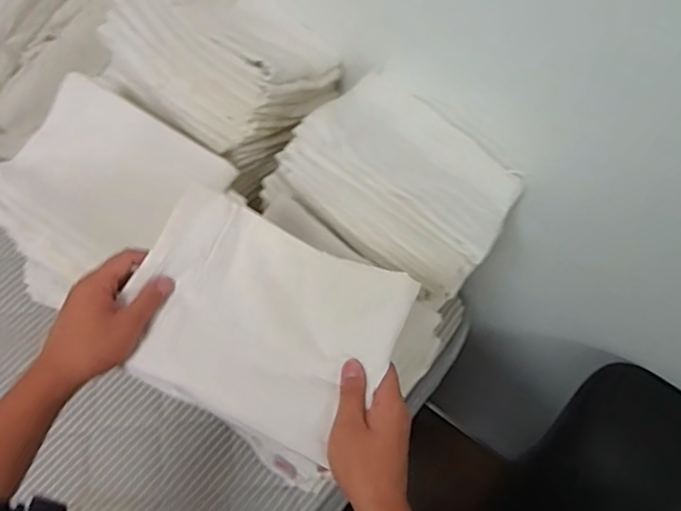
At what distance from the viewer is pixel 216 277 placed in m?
0.59

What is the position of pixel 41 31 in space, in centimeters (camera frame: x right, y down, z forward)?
(-52.7, -39.6, 104.7)

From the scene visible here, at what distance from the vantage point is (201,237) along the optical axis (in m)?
0.59

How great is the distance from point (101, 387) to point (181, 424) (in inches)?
5.38

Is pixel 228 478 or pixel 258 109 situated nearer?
pixel 258 109

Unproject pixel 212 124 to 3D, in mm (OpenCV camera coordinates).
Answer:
(-174, -178, 803)

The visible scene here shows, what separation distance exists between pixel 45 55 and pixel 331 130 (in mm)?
667

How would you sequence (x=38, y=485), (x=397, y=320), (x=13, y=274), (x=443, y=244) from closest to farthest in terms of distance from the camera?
(x=397, y=320) → (x=443, y=244) → (x=38, y=485) → (x=13, y=274)

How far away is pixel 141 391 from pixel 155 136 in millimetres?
394

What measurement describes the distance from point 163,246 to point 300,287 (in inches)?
5.50

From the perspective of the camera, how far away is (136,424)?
0.89 m

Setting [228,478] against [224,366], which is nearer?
[224,366]

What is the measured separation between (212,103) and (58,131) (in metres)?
0.20

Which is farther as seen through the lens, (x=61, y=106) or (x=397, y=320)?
(x=61, y=106)

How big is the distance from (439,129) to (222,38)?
30.3cm

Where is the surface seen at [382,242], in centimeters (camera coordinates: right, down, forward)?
(5.5, -1.7, 77.9)

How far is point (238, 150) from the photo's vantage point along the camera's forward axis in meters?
0.81

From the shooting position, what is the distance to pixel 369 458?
0.51 m

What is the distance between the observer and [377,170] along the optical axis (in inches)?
28.18

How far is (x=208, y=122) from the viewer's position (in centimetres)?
80.5

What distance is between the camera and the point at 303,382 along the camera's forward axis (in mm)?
576

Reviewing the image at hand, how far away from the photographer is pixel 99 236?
776 millimetres

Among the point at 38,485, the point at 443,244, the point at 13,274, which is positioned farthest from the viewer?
the point at 13,274
